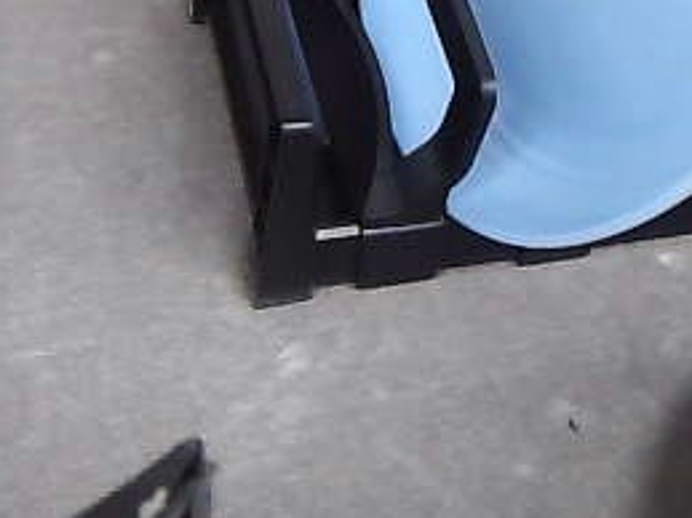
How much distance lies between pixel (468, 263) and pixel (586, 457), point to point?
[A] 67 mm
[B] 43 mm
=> A
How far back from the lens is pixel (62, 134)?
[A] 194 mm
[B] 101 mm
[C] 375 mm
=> C
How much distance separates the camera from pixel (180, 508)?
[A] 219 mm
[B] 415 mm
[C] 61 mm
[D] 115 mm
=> D
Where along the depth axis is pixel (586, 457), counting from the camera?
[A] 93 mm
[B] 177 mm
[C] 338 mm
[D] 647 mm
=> C
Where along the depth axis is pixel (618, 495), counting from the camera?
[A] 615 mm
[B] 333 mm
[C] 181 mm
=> B
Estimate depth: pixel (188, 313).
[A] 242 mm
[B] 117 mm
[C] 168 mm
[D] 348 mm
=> D
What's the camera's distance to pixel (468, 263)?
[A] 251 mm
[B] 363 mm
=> B
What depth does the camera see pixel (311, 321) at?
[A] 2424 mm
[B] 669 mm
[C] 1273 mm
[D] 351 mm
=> D
